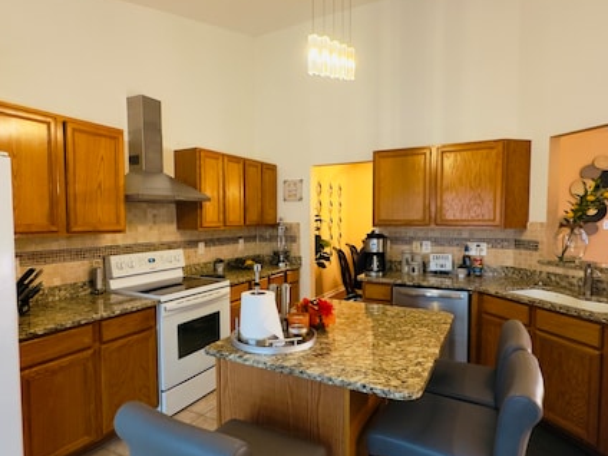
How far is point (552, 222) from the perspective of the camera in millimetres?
3416

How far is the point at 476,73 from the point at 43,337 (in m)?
4.04

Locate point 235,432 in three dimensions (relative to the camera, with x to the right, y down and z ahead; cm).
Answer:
(-27, 79, 142)

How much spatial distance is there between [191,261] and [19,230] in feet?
5.92

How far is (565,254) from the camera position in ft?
10.8

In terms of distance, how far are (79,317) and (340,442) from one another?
1.70m

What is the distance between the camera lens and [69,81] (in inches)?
112

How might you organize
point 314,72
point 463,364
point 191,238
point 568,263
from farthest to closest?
point 191,238 → point 568,263 → point 314,72 → point 463,364

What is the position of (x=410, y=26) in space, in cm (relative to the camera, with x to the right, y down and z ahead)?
(107, -204, 395)

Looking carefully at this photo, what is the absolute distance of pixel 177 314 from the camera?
111 inches

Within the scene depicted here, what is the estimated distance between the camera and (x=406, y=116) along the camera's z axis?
13.2 ft

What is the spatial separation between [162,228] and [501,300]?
3.01 m

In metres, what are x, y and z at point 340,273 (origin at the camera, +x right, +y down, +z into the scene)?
(0.60, 0.77, 6.36)

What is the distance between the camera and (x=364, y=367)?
1.40 meters

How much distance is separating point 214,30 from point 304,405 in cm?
410

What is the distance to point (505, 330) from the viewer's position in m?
1.90

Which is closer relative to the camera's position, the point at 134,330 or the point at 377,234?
the point at 134,330

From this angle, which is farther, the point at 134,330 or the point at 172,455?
the point at 134,330

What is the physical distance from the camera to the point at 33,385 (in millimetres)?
1933

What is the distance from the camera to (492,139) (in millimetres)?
3540

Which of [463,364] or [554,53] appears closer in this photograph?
[463,364]

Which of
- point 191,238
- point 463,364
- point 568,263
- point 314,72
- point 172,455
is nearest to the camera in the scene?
point 172,455

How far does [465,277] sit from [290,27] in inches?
135
